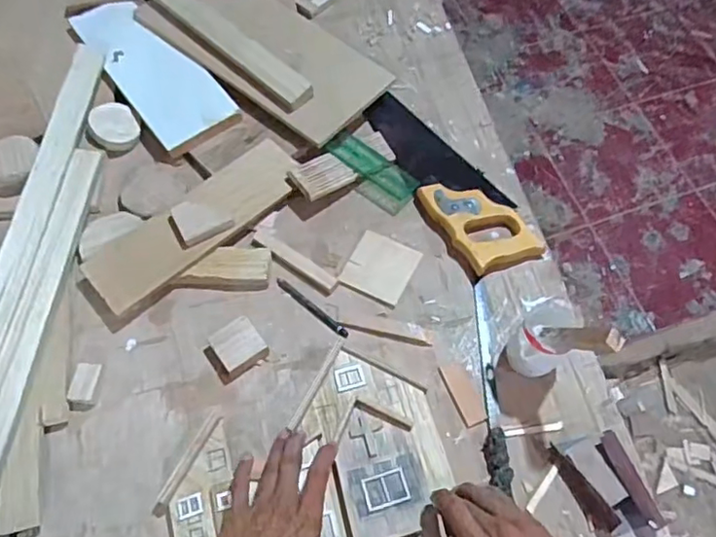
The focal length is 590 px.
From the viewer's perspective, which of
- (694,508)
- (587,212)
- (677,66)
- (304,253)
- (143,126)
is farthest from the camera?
(677,66)

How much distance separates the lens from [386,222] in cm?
75.4

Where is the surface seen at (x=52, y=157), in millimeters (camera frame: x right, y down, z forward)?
(-374, -136, 735)

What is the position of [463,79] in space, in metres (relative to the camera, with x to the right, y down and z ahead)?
(0.159, -0.284, 0.877)

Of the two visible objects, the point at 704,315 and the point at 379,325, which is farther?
the point at 704,315

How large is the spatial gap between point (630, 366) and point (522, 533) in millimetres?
986

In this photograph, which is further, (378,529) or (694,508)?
(694,508)

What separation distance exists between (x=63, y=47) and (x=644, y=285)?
4.131 feet

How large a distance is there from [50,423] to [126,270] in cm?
18.2

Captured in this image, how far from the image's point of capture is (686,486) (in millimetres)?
1242

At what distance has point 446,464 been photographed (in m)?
0.605

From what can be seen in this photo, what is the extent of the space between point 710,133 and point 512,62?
1.930 feet

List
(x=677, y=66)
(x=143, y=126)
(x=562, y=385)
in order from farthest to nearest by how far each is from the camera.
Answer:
(x=677, y=66)
(x=143, y=126)
(x=562, y=385)

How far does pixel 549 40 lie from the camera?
70.47 inches

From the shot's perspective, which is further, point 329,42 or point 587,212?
point 587,212

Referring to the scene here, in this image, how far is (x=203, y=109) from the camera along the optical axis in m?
0.818

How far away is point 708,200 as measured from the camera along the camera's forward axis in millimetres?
1477

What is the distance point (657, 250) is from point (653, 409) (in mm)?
381

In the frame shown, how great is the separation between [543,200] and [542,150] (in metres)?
0.159

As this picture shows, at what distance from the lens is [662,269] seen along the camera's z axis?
138.2cm

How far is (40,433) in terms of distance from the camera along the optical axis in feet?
2.042

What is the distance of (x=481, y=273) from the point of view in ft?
2.307

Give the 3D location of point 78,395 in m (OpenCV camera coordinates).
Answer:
(-0.300, 0.136, 0.643)
